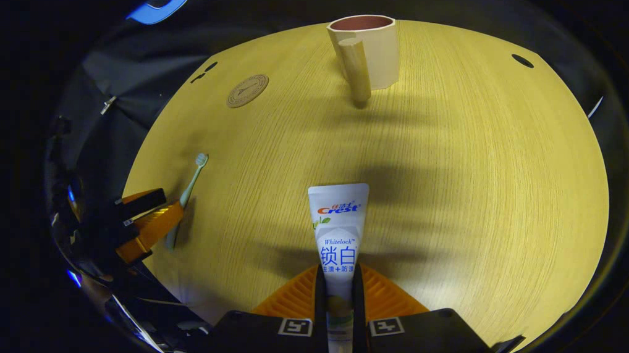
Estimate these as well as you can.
[request] I need the actual distance from the table @ (484, 186) to the toothbrush @ (191, 186), not the on-screen one. Round it. Don't use digits.
[reply] thirty-eight centimetres
[request] Tell me the distance from the viewpoint to the toothbrush @ (191, 186). Round it. Don't use digits.
[reply] twenty-eight centimetres
[request] what is distance of the cup @ (374, 50) to the camera
Round it. Don't use digits.
[reply] seventeen centimetres
[request] i need the depth for the coaster @ (248, 91)
Round it. Don't use digits.
[reply] thirty-three centimetres
